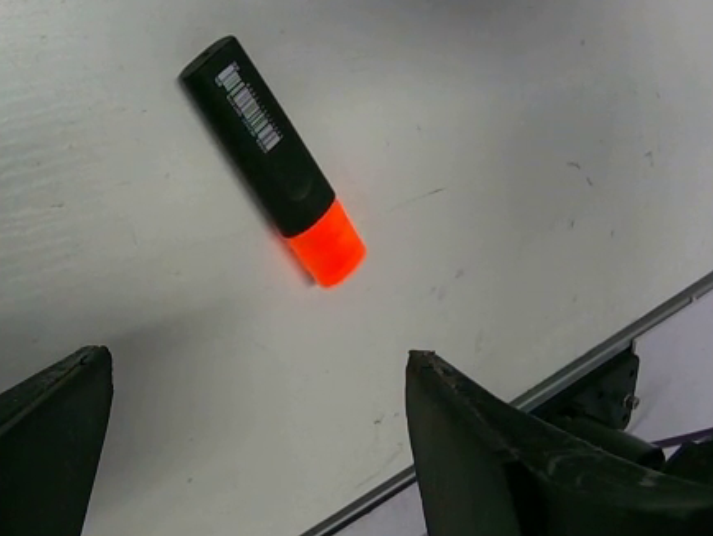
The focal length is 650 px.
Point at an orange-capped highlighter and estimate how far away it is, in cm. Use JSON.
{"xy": [222, 83], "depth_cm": 21.4}
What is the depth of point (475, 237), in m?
0.34
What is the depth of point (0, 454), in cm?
9.3
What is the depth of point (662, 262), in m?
0.47
